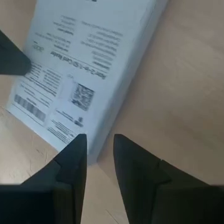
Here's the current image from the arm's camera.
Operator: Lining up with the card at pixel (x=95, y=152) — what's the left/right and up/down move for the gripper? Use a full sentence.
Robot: You point straight at the card at pixel (x=95, y=152) after moving 3mm to the left and 15mm down.
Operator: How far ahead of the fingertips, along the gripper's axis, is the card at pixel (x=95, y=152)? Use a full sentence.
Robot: Along the tool axis, the card at pixel (x=95, y=152) sits beyond the tool tip by 16mm.
